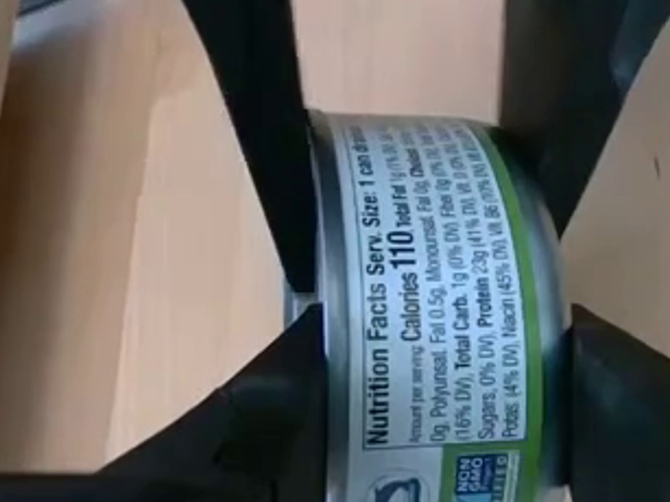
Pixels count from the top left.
The picture puts the point at (452, 396) at a depth of 9cm.
Measured in 3D, the distance from the point at (177, 134) to the point at (452, 396) is 19cm.
The depth of the point at (407, 459) is 9cm.
The point at (206, 247) appears at a camera distance of 23cm.
